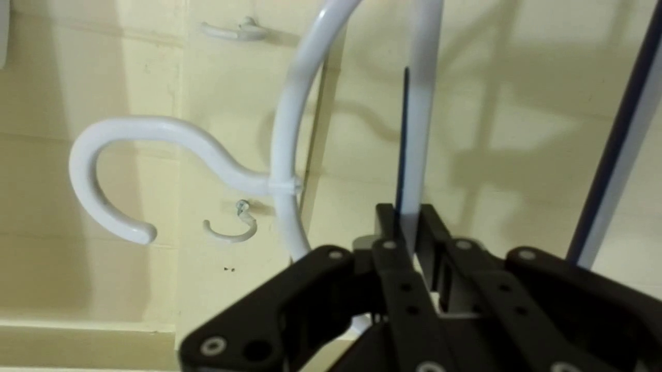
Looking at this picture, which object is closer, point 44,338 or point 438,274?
point 438,274

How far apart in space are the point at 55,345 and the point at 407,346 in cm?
38.4

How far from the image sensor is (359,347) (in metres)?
0.086

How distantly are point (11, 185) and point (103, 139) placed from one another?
0.629ft

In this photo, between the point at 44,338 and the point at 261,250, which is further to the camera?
the point at 44,338

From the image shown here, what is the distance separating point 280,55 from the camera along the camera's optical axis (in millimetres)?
250

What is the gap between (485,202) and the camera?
33.6 cm

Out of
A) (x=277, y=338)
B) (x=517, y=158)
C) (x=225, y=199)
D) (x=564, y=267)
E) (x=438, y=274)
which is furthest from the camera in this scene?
(x=517, y=158)

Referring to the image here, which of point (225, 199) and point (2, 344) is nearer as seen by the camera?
point (225, 199)

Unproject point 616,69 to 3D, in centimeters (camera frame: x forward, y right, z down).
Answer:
(29.8, 22.2, -9.3)

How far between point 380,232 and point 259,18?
167 mm

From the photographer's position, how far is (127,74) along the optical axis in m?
0.267

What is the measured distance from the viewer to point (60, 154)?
28.6 centimetres

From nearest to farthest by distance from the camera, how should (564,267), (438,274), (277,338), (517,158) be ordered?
(277,338)
(564,267)
(438,274)
(517,158)

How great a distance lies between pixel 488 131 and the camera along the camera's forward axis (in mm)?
309

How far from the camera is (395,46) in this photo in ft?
0.893

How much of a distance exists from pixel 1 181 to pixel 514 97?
40.1cm

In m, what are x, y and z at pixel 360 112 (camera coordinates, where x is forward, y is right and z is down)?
(0.288, 0.021, -0.057)

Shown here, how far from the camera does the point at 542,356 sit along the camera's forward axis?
0.237ft

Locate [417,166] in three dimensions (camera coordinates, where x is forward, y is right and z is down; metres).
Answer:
(0.158, 0.035, -0.009)

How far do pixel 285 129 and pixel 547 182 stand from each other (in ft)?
0.905

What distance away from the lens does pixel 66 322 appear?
13.63 inches

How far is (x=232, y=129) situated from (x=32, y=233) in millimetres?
195
